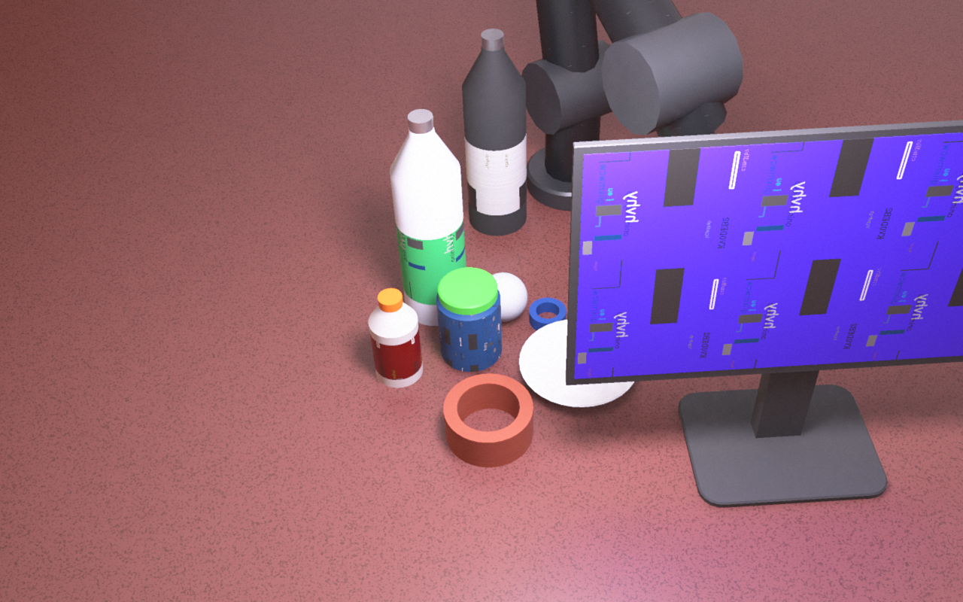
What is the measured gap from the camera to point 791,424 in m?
1.232

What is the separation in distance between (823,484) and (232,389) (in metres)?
0.740

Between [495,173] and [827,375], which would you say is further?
[495,173]

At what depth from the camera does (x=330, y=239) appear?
1558 millimetres

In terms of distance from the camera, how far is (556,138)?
1537 millimetres

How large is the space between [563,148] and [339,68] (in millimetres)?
567

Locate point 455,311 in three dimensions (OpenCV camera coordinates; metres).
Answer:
(-0.032, 0.013, 1.279)

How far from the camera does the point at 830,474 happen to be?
1.206m

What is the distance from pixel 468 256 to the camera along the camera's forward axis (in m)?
1.519

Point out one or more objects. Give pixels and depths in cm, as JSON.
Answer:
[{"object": "jar", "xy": [469, 319], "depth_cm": 128.2}]

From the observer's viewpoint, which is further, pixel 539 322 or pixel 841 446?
pixel 539 322

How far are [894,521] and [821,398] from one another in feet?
0.591

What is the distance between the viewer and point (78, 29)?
6.716 ft

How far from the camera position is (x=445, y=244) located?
132.2cm

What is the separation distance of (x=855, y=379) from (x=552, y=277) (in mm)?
430

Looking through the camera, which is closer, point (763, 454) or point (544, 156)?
point (763, 454)

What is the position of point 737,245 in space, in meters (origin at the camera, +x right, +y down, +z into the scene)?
(0.252, -0.054, 1.018)

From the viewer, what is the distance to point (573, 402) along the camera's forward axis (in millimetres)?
1290
